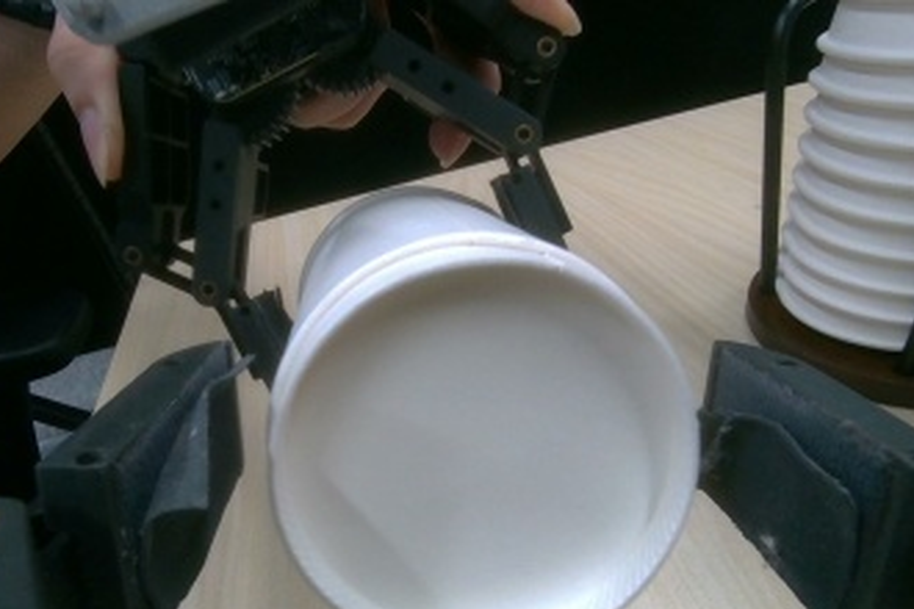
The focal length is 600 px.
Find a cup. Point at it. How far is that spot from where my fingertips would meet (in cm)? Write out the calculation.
Where the fingertips would meet: at (462, 367), depth ≈ 11.2 cm
Cup: at (480, 458), depth ≈ 8.5 cm
Forward = object depth - fingertip depth = 8.5 - 11.2 = -2.7 cm
Right of the fingertips ≈ 0.0 cm
Down from the fingertips ≈ 1.1 cm
Distance = √(forward² + right² + down²) = √((-2.7)² + 0.0² + 1.1²) = 2.9 cm
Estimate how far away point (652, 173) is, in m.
0.411
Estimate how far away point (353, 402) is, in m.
0.082
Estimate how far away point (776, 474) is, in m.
0.078
